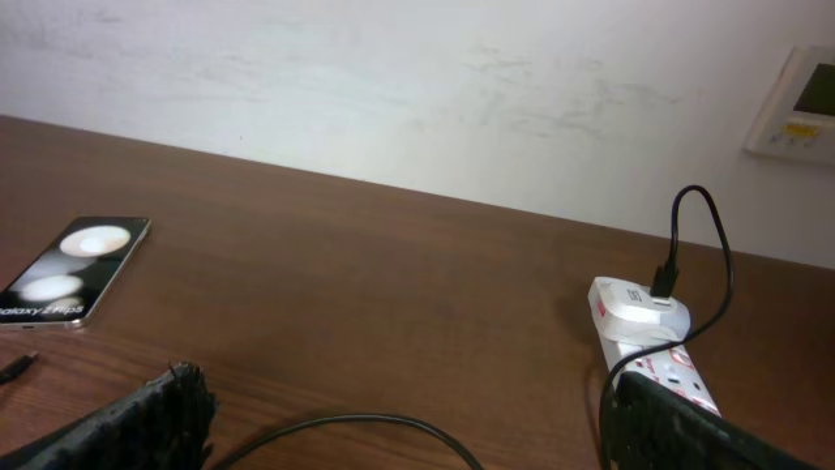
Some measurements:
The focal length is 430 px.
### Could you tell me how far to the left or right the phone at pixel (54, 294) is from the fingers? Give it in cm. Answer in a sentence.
The lateral move that lines the hand up with the phone at pixel (54, 294) is 29.1 cm to the left.

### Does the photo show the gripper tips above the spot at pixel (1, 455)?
Yes.

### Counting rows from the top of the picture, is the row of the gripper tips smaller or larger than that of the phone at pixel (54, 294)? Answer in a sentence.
The row number is larger for the gripper tips.

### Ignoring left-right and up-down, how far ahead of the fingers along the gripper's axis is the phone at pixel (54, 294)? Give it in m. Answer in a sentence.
The along-axis distance from the fingertips to the phone at pixel (54, 294) works out to 0.212 m.

